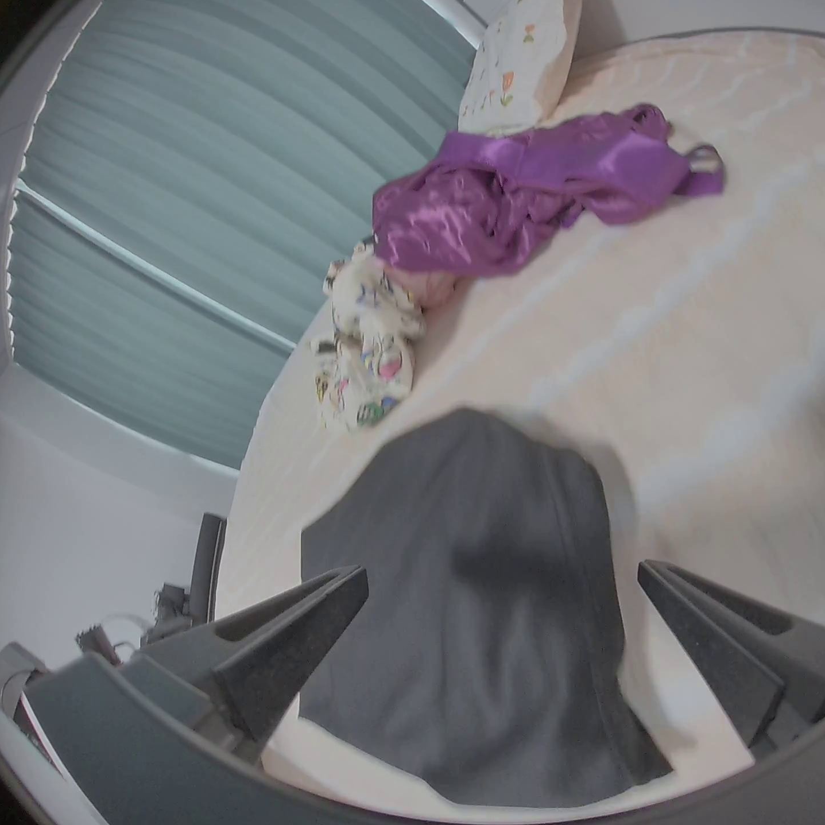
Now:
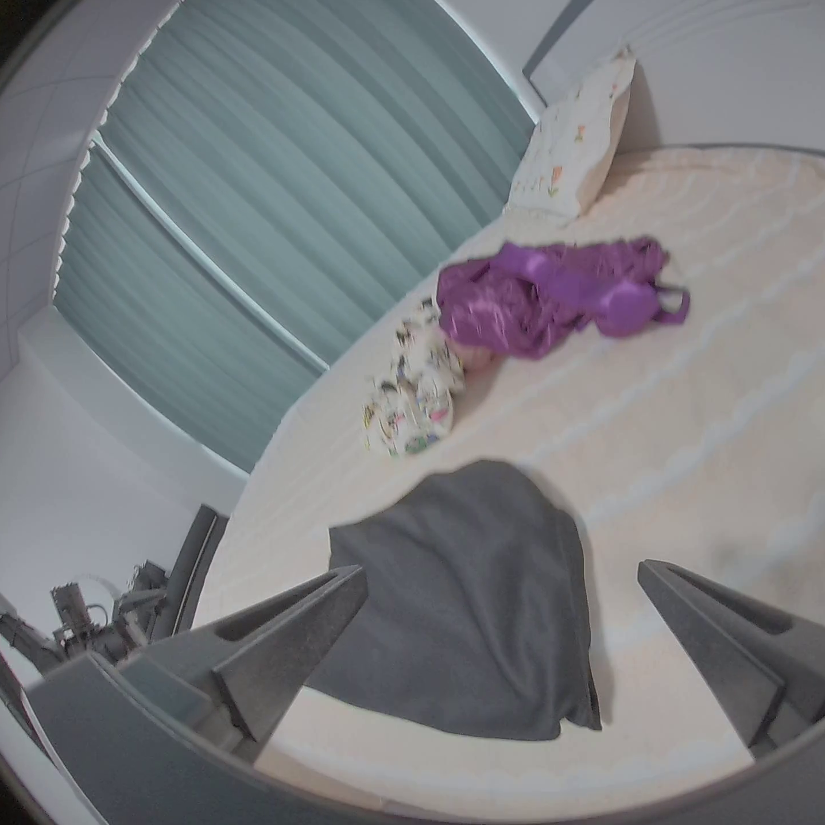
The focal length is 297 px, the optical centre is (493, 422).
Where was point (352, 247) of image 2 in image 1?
[300, 215]
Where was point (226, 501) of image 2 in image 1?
[225, 505]
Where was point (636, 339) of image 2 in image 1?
[658, 219]
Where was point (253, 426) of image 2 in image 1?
[237, 425]
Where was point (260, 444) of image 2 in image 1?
[245, 442]
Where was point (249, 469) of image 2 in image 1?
[239, 469]
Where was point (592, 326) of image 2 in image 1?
[586, 217]
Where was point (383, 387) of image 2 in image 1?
[323, 349]
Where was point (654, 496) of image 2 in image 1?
[753, 456]
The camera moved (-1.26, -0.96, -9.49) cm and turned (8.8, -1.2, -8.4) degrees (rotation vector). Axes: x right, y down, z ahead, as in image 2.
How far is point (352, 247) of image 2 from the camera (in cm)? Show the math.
Match in image 1: (300, 215)
Lens distortion: too large to triangulate
Depth ≈ 133.9 cm
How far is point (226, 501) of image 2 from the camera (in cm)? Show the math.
Match in image 1: (225, 505)
Lens distortion: too large to triangulate
Depth ≈ 196.5 cm
